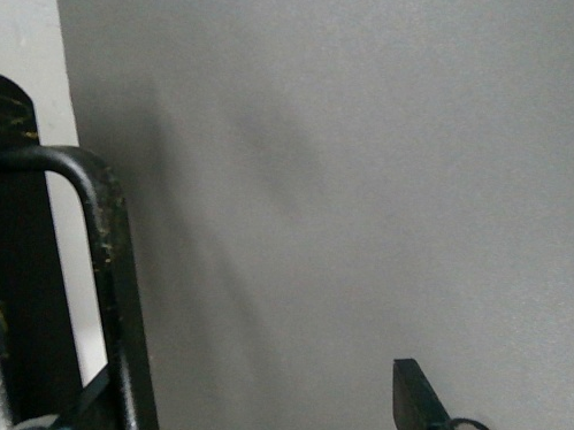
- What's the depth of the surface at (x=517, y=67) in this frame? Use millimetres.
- Looks like 242 millimetres.
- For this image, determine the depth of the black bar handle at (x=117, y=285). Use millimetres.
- Approximately 124 millimetres.
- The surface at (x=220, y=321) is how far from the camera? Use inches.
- Around 12 inches.
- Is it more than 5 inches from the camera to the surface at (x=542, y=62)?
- yes
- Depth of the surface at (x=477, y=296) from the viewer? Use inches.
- That's 10 inches.
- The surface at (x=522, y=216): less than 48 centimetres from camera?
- yes
